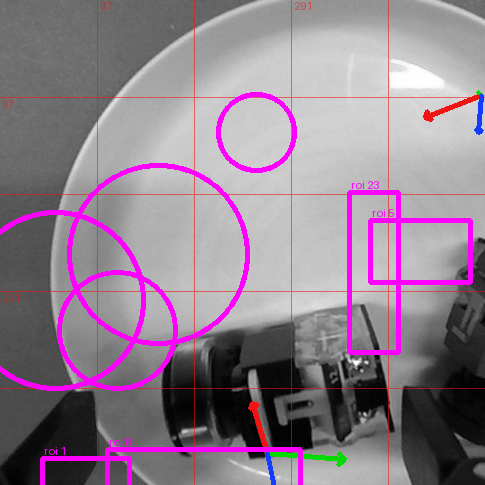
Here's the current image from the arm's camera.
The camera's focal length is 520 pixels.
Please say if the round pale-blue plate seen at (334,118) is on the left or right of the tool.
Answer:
right
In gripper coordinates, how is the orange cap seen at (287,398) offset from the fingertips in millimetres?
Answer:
right: 11 millimeters; up: 7 millimeters; back: 14 millimeters
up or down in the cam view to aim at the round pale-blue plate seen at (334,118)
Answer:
up
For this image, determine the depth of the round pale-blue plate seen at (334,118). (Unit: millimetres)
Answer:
172 millimeters
